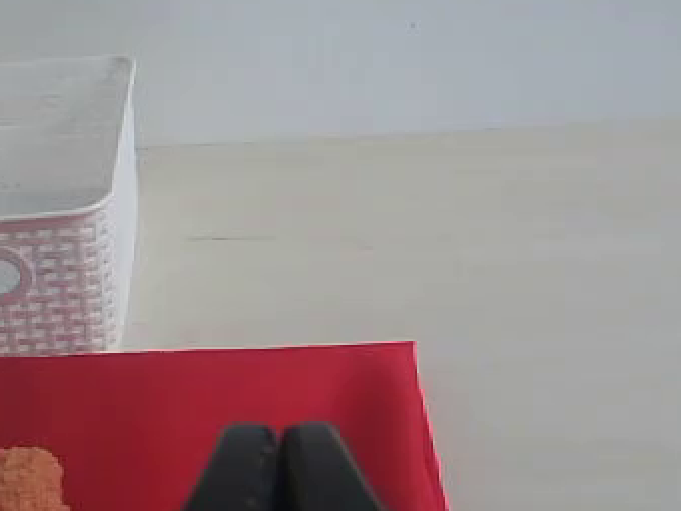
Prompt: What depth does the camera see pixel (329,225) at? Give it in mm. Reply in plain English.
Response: From where the picture was taken, pixel (329,225) is about 590 millimetres away.

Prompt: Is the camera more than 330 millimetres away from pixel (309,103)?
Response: yep

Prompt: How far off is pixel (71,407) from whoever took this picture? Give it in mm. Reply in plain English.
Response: Measured from the camera, pixel (71,407) is 425 millimetres away.

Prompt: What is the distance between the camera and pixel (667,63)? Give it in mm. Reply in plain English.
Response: Pixel (667,63) is at a depth of 692 millimetres.

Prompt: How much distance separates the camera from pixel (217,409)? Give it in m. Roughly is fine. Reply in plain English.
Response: The distance between the lens and pixel (217,409) is 0.42 metres.

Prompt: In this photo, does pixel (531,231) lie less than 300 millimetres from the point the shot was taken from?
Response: nope

